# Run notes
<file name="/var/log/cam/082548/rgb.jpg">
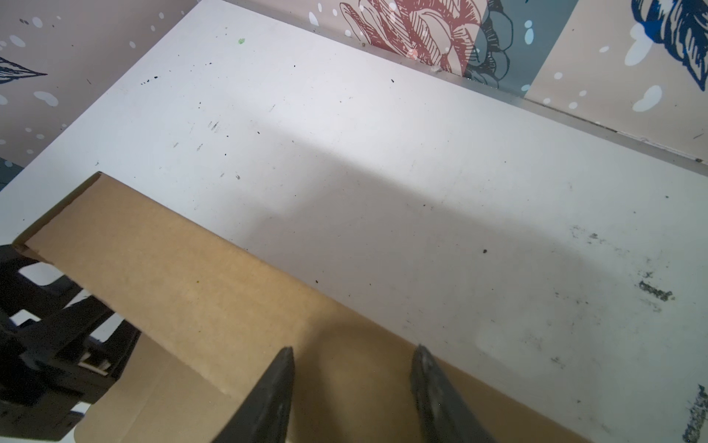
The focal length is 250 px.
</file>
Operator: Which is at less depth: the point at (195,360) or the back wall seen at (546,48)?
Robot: The point at (195,360)
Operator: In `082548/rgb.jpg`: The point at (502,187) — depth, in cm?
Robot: ~28.5 cm
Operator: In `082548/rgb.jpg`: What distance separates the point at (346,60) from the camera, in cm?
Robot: ~38.2 cm
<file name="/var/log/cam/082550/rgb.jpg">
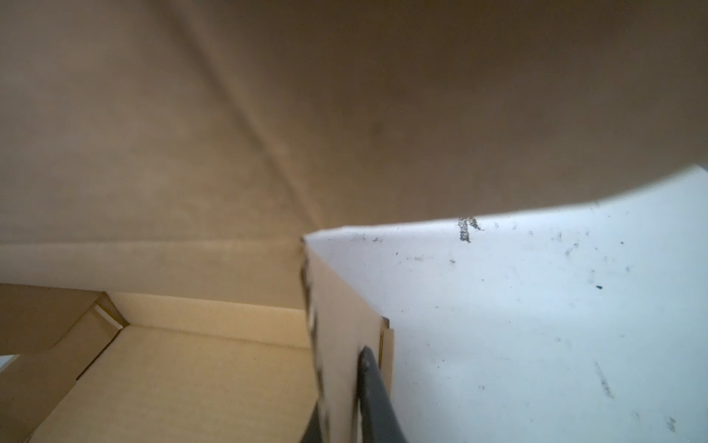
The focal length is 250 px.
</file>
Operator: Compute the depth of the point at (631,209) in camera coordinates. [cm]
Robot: ~27.4 cm
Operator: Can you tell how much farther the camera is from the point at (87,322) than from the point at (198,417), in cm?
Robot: ~3.9 cm
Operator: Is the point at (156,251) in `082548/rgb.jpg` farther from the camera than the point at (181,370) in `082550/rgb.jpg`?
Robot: No
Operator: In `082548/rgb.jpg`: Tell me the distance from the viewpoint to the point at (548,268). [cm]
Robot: ~25.1 cm
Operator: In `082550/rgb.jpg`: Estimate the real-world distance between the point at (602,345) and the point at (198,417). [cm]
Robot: ~31.8 cm
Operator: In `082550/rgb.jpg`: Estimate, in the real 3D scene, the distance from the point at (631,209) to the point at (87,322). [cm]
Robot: ~56.7 cm
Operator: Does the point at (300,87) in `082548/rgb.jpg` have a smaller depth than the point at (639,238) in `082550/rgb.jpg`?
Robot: No
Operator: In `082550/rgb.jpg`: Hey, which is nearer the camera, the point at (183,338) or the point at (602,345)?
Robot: The point at (602,345)
